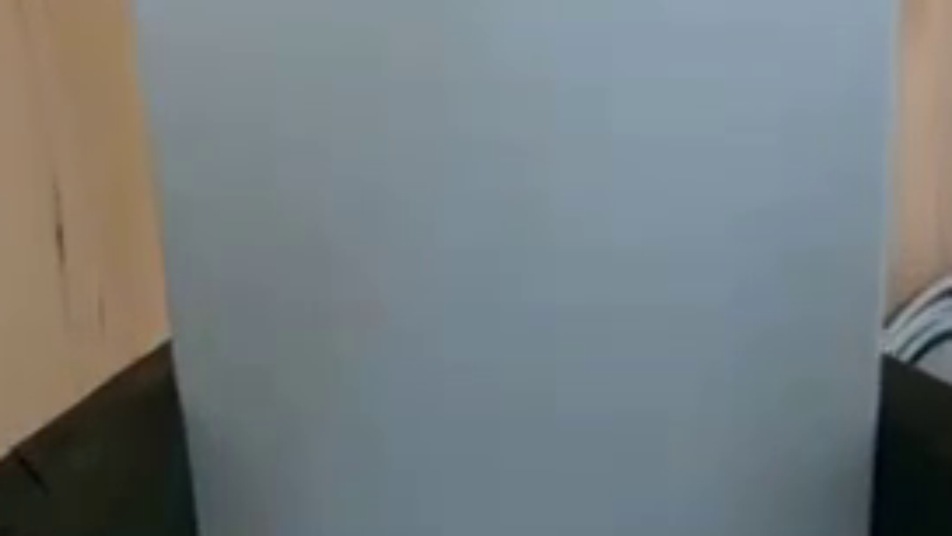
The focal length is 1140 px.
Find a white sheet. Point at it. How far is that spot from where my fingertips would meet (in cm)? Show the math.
Where the fingertips would meet: pixel (503, 343), depth ≈ 10.9 cm
White sheet: pixel (516, 117), depth ≈ 7.1 cm
Forward = object depth - fingertip depth = 7.1 - 10.9 = -3.8 cm
Right of the fingertips ≈ -0.3 cm
Down from the fingertips ≈ -2.1 cm
Distance = √(forward² + right² + down²) = √((-3.8)² + (-0.3)² + (-2.1)²) = 4.4 cm
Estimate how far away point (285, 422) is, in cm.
7.7
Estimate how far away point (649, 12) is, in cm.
6.9
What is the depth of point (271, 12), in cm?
7.0
